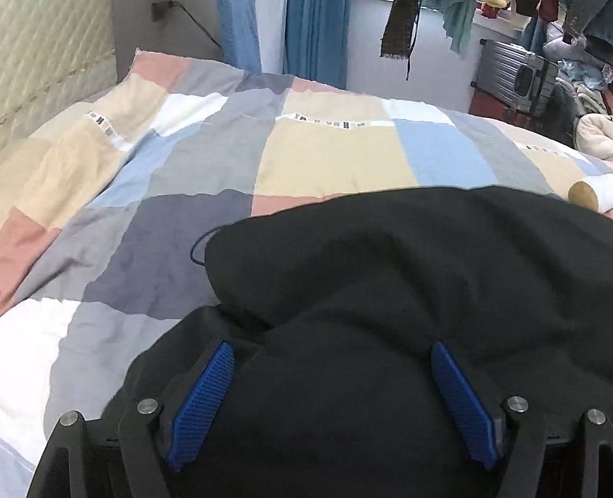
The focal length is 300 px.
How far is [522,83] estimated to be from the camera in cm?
125.9

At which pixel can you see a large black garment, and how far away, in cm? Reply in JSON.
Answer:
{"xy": [437, 281], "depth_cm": 12.3}

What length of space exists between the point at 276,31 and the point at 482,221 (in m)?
1.760

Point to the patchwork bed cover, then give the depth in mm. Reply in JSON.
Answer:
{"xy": [249, 153], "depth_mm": 451}

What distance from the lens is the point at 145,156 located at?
18.23 inches

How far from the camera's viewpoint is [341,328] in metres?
0.123

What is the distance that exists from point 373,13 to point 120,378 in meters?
2.221

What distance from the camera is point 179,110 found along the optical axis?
0.595 metres

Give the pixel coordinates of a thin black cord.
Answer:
(197,252)

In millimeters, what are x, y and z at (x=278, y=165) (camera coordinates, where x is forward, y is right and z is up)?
(430, -42, 121)

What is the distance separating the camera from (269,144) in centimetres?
47.0

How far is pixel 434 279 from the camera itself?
0.408 ft

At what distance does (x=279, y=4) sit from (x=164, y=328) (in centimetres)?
174.6

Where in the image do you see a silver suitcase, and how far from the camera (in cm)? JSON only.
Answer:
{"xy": [516, 74], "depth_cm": 127.2}

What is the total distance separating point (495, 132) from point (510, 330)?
28.93 inches

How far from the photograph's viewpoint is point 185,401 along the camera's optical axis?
73mm

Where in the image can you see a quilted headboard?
(17, 79)

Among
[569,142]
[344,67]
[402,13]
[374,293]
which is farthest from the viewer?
[344,67]

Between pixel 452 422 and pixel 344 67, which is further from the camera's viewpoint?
pixel 344 67

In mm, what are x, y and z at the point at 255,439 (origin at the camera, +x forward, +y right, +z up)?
(88, -19, -64)

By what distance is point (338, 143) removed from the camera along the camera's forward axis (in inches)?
19.47

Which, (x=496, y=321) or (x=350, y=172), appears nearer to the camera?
(x=496, y=321)
